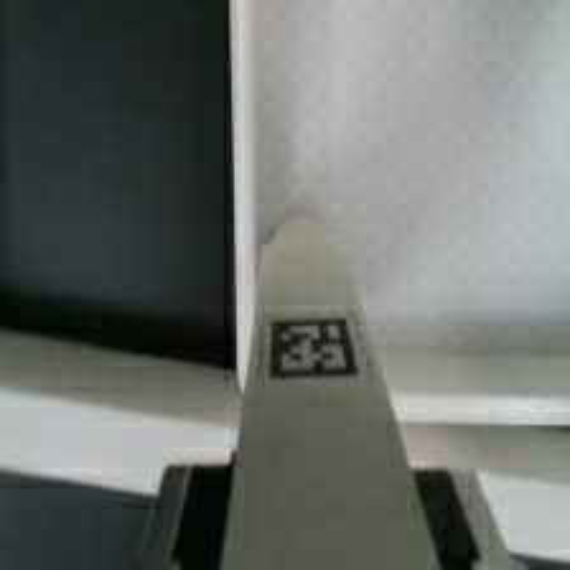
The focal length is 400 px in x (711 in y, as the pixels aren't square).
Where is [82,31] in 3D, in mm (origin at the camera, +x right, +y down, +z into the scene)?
(-84, -57, 163)

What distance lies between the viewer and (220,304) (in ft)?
0.597

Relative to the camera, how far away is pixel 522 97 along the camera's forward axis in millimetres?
163

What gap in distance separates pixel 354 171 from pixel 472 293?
0.061 metres

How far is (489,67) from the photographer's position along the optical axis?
16.2cm

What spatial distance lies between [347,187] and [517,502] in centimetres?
10.1

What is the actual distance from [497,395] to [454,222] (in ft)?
0.150

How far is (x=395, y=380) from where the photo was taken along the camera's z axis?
0.477 ft

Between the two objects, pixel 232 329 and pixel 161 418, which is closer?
pixel 161 418

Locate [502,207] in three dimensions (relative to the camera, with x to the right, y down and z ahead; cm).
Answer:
(9.1, -1.7, 17.1)

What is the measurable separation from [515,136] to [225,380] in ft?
0.442

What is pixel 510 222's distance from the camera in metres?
0.172

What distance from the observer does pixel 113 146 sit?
0.171m

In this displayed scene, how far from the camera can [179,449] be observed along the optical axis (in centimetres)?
16.3

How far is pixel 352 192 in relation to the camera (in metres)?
0.171

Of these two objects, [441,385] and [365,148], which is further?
[365,148]

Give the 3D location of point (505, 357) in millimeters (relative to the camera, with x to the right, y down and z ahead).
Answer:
(92, 18, 172)

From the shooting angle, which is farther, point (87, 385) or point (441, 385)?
point (87, 385)

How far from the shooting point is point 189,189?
173 millimetres

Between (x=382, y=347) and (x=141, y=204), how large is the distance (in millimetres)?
111

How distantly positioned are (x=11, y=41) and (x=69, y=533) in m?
0.134
